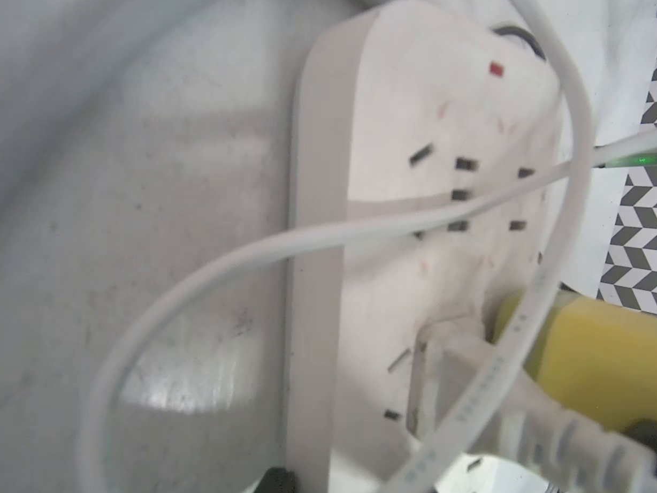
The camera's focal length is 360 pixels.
Camera-to-yellow plug at (615, 368) range? (Unit: inches) Digits only.
Answer:
4
At what distance from the camera does the surface at (433, 123) appear? (Unit: inches) Digits only.
Answer:
3
Of the white plug at (449, 374) and the surface at (160, 169), which lies nearer to the camera?
Answer:
surface at (160, 169)
